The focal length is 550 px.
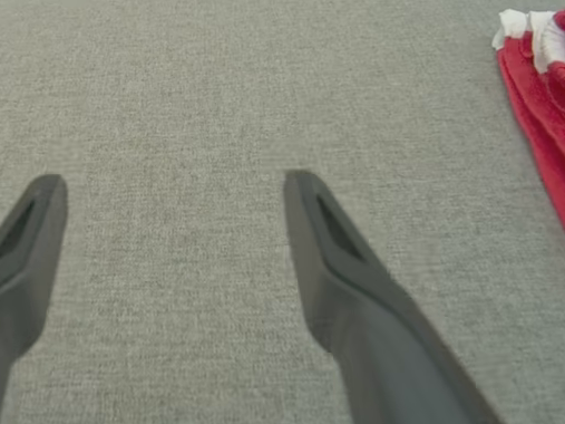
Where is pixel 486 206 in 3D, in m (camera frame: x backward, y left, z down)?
(-0.221, -0.071, -0.003)

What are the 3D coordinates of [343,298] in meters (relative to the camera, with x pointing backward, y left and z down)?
(-0.085, -0.008, 0.012)

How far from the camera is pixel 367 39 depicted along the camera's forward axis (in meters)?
0.298

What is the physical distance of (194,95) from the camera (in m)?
0.258

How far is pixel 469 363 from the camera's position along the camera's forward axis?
0.595 ft

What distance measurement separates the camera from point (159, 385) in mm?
168

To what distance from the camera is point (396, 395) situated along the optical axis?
7.2 centimetres

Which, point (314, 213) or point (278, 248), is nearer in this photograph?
point (314, 213)

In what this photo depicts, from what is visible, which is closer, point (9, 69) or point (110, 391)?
point (110, 391)

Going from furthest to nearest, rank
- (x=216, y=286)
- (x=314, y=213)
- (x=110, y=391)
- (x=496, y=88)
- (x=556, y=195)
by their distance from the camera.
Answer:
1. (x=496, y=88)
2. (x=556, y=195)
3. (x=216, y=286)
4. (x=110, y=391)
5. (x=314, y=213)

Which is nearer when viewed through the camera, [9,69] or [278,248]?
[278,248]

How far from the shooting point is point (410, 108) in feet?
0.845

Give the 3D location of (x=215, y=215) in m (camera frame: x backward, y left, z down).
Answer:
(-0.210, 0.025, 0.002)

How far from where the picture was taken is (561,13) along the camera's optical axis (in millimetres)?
252

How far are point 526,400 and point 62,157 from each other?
0.597 feet

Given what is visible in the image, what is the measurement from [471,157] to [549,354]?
0.081 m

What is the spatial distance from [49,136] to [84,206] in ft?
0.164

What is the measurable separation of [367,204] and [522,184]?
5.8 cm

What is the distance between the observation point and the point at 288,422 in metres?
0.166

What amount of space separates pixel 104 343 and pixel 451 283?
11.4cm

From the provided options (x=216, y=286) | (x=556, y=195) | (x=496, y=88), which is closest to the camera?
(x=216, y=286)

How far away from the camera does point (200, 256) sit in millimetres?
198

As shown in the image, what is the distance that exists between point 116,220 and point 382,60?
157 millimetres
